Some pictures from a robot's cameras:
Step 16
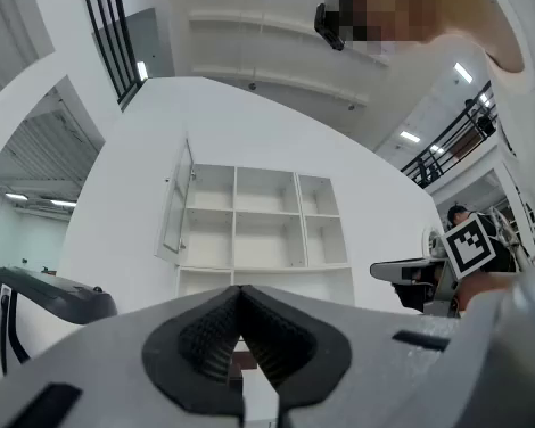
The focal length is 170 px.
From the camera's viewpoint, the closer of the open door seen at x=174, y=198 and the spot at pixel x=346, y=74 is the open door seen at x=174, y=198.
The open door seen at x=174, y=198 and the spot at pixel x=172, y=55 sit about 3863 mm from each other.
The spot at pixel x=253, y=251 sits 1136 mm from the camera.
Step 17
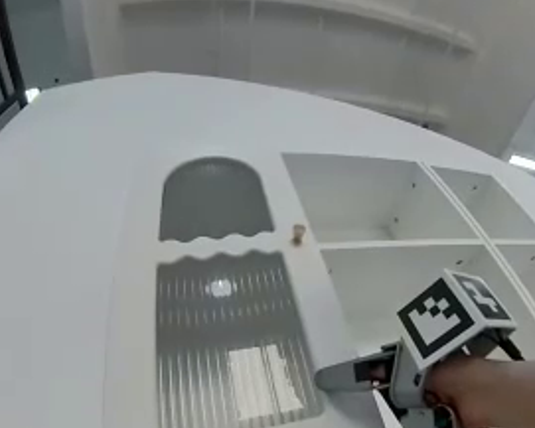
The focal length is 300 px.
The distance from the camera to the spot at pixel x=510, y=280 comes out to 467 mm.
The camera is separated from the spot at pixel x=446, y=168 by 802 mm.
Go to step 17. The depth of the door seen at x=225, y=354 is 317 mm.
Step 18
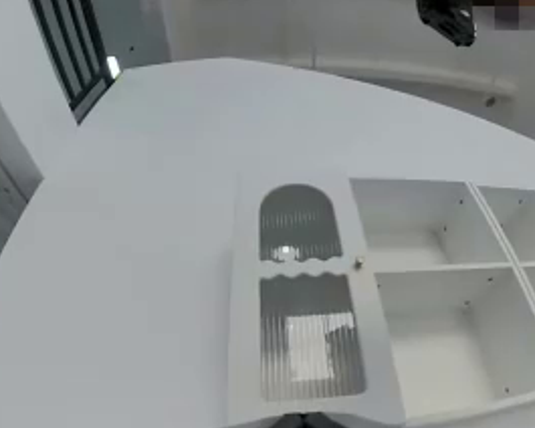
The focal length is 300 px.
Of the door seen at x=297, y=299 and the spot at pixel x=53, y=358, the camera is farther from the spot at pixel x=53, y=358.
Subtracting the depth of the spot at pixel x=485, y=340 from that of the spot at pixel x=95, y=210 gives 500 mm.
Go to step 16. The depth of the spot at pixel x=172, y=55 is 2324 mm.
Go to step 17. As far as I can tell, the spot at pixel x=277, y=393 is 280 mm from the camera.
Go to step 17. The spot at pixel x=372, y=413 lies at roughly 259 mm from the camera.
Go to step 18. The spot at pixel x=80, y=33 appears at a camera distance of 1920 mm.
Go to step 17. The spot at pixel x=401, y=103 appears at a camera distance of 5424 mm.
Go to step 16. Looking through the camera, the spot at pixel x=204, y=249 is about 1053 mm away.
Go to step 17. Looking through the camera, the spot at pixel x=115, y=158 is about 1182 mm away.
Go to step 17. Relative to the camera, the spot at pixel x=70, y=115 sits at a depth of 1621 mm.
